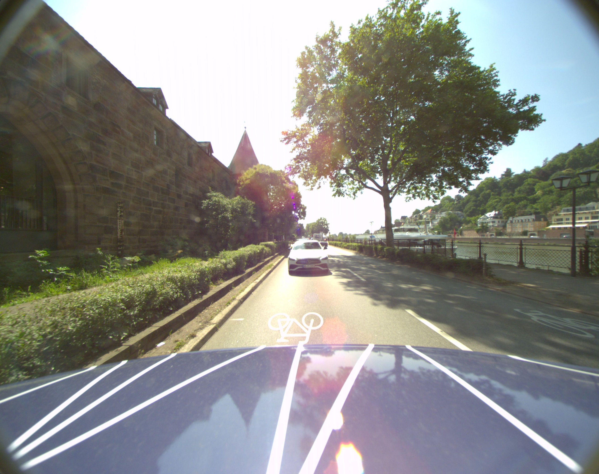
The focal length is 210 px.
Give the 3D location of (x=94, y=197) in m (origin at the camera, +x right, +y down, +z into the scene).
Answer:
(-8.53, -1.75, 8.70)

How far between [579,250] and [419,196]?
62.6 feet

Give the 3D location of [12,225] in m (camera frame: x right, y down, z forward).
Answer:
(-10.87, -0.53, 7.94)

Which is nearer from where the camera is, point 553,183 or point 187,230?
point 553,183

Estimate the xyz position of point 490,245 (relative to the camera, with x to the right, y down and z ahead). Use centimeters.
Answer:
(1056, 36, 1172)

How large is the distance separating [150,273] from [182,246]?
468 centimetres

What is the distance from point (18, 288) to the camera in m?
5.45

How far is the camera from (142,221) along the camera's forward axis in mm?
11312

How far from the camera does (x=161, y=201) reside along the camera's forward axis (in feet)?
42.1

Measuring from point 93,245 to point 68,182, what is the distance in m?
2.51

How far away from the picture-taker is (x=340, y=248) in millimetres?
32247

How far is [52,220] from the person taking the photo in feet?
25.5

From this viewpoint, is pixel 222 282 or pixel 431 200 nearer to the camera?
pixel 222 282

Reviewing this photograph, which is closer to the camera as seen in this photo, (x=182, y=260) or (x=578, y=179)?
(x=578, y=179)

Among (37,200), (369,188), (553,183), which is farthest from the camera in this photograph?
(369,188)

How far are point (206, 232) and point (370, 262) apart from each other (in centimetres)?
1283

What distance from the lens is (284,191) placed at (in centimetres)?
2482

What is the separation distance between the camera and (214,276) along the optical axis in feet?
20.3

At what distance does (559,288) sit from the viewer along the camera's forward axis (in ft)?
21.4

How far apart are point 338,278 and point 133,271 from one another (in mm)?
8726

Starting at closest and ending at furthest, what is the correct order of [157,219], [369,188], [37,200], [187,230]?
[37,200] → [157,219] → [187,230] → [369,188]

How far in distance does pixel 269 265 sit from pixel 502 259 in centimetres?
1229

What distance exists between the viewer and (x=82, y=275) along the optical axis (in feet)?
22.6
